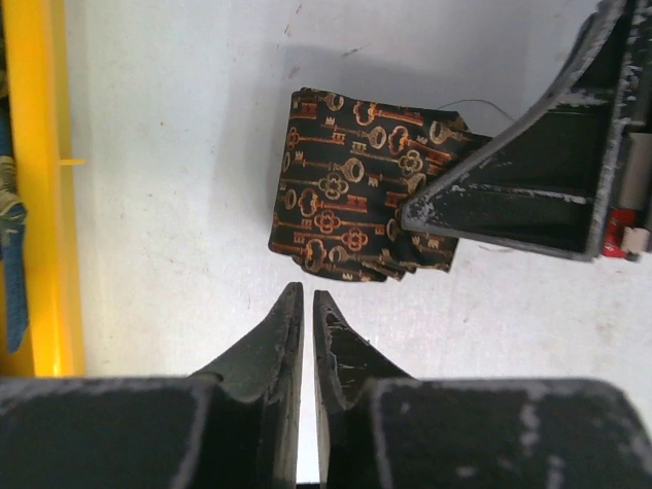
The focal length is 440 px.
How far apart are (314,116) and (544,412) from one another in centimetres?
17.7

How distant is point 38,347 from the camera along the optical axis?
6.82 inches

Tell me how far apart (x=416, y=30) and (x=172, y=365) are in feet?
0.75

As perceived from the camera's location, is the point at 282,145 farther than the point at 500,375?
No

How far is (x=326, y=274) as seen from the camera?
0.659 ft

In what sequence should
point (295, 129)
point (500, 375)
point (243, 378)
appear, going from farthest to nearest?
point (500, 375) > point (295, 129) > point (243, 378)

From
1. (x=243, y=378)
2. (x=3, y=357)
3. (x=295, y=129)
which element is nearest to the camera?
(x=243, y=378)

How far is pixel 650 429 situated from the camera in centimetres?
31.7

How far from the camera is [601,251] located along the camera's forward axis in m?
0.17

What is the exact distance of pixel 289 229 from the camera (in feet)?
0.66

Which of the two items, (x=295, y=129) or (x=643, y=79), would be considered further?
(x=295, y=129)

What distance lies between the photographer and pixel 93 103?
8.46 inches

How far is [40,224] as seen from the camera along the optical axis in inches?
6.46

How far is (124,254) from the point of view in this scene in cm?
23.2

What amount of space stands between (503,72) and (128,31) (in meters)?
0.20

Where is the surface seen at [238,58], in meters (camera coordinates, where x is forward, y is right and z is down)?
(0.223, -0.045, -0.095)

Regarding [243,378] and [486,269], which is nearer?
[243,378]

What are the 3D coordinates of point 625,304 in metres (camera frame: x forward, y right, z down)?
(0.292, 0.195, 0.039)

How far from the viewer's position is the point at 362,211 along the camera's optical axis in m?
0.20

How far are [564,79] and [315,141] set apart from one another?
10.1 centimetres

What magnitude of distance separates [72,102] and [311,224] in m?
0.13

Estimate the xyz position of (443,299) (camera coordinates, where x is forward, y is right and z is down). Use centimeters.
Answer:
(27.0, 7.1, 3.3)

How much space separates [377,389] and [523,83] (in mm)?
262
